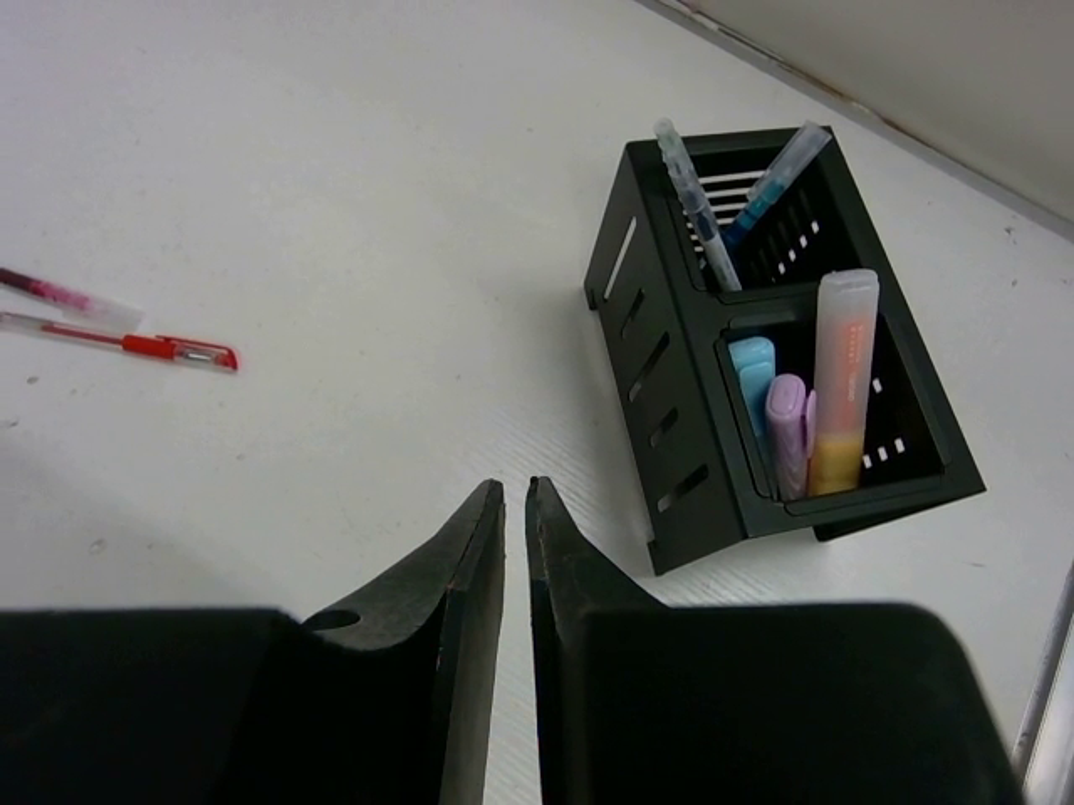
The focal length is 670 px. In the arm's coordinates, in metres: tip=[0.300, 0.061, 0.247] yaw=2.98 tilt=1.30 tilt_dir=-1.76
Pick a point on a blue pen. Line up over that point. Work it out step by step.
Blue pen: at (811, 138)
Where the gripper would land: (489, 614)
Error right in the picture ≈ 0.141 m
Error up in the picture ≈ 0.197 m
Picture right, in the arm's axes = (cos(yaw), sin(yaw)) = (cos(2.98), sin(2.98)) = (-0.987, 0.161)
Picture up, in the arm's axes = (-sin(yaw), cos(yaw)) = (-0.161, -0.987)
Move = error right × picture right + error up × picture up = 0.141 × (-0.987, 0.161) + 0.197 × (-0.161, -0.987) = (-0.171, -0.172) m
Goal = tip + move = (0.300, 0.061) + (-0.171, -0.172) = (0.129, -0.111) m
Length of the move = √((-0.171)² + (-0.172)²) = 0.243 m
Lined up before the move (within 0.02 m)? 0.243 ≥ 0.02, so no
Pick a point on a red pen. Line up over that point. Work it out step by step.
Red pen: at (165, 347)
Where the gripper would land: (489, 614)
Error right in the picture ≈ -0.191 m
Error up in the picture ≈ 0.144 m
Picture right, in the arm's axes = (cos(yaw), sin(yaw)) = (cos(2.98), sin(2.98)) = (-0.987, 0.161)
Picture up, in the arm's axes = (-sin(yaw), cos(yaw)) = (-0.161, -0.987)
Move = error right × picture right + error up × picture up = -0.191 × (-0.987, 0.161) + 0.144 × (-0.161, -0.987) = (0.165, -0.173) m
Goal = tip + move = (0.300, 0.061) + (0.165, -0.173) = (0.465, -0.112) m
Length of the move = √(0.165² + (-0.173)²) = 0.239 m
Lined up before the move (within 0.02 m)? 0.239 ≥ 0.02, so no
